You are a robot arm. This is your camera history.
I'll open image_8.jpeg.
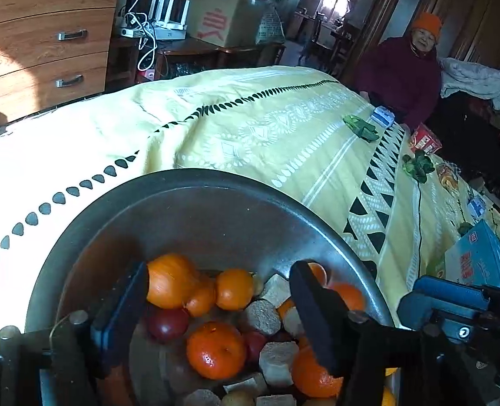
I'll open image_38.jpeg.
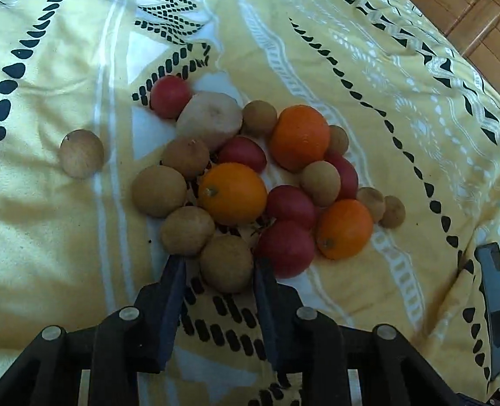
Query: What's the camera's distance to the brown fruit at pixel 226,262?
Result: Around 0.109 m.
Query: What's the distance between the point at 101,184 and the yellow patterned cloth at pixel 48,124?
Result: Around 0.052 m.
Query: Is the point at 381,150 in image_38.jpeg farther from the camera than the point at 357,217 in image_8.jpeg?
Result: No.
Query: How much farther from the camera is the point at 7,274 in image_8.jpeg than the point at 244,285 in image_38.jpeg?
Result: 0.032 m.
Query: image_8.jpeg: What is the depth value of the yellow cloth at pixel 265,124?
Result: Around 0.489 m.
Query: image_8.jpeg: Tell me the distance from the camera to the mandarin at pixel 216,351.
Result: Around 0.158 m.
